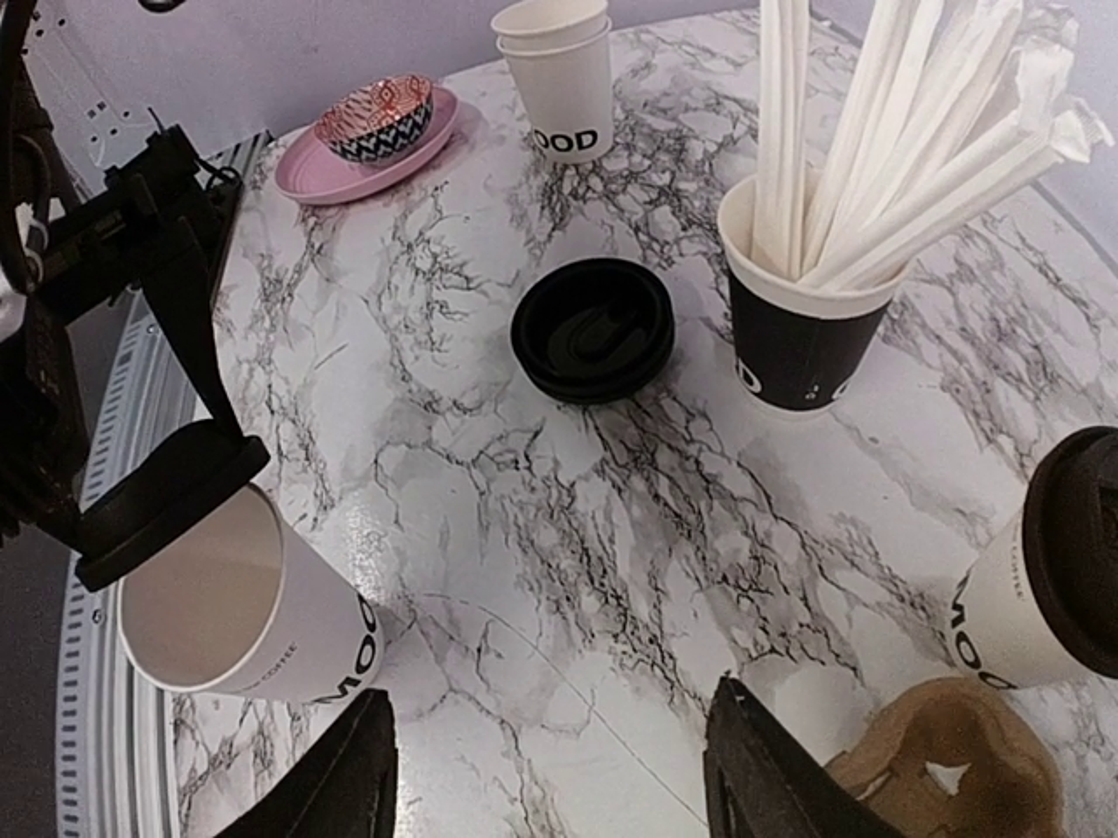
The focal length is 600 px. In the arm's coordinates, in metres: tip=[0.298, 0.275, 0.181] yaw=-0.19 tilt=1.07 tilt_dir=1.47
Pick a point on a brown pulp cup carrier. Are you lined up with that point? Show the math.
Brown pulp cup carrier: at (949, 723)
Going straight down, the gripper lands at: (615, 755)
Offset right in the picture ~ 0.138 m
Offset up in the picture ~ -0.011 m (measured in the arm's xy plane; from this camera angle, the point appears above the landing spot)
Picture right, in the arm's axes = (cos(yaw), sin(yaw)) = (cos(-0.19), sin(-0.19)) = (0.982, -0.189)
Picture up, in the arm's axes = (-sin(yaw), cos(yaw)) = (0.189, 0.982)
Move = offset right * picture right + offset up * picture up = 0.138 * (0.982, -0.189) + (-0.011) * (0.189, 0.982) = (0.133, -0.037) m
Target = tip + move = (0.298, 0.275) + (0.133, -0.037) = (0.431, 0.238) m
Distance to move = sqrt(0.133**2 + (-0.037)**2) = 0.138 m
Lined up (within 0.02 m)? 0.138 >= 0.02, so no
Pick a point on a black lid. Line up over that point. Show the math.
Black lid: at (596, 323)
Going straight down, the gripper lands at: (615, 755)
Offset right in the picture ~ 0.007 m (measured in the arm's xy plane; from this camera angle, the point appears left of the landing spot)
Offset up in the picture ~ 0.225 m
Picture right, in the arm's axes = (cos(yaw), sin(yaw)) = (cos(-0.19), sin(-0.19)) = (0.982, -0.189)
Picture up, in the arm's axes = (-sin(yaw), cos(yaw)) = (0.189, 0.982)
Move = offset right * picture right + offset up * picture up = 0.007 * (0.982, -0.189) + 0.225 * (0.189, 0.982) = (0.049, 0.220) m
Target = tip + move = (0.298, 0.275) + (0.049, 0.220) = (0.347, 0.495) m
Distance to move = sqrt(0.049**2 + 0.220**2) = 0.225 m
Lined up before the move (within 0.02 m)? 0.225 >= 0.02, so no
